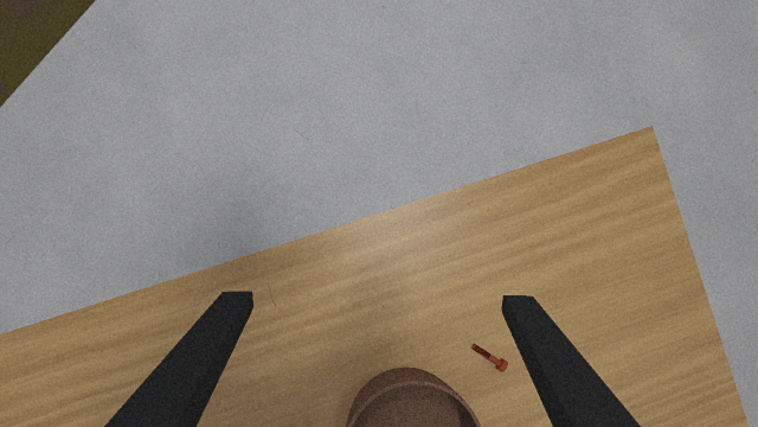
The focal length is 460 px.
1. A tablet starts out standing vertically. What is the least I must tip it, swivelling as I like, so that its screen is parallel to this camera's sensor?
Approx. 85°.
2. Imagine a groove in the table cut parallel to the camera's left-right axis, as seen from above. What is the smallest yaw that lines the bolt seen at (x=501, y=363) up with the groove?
Approx. 34°.
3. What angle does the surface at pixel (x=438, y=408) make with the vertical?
Approx. 90°.
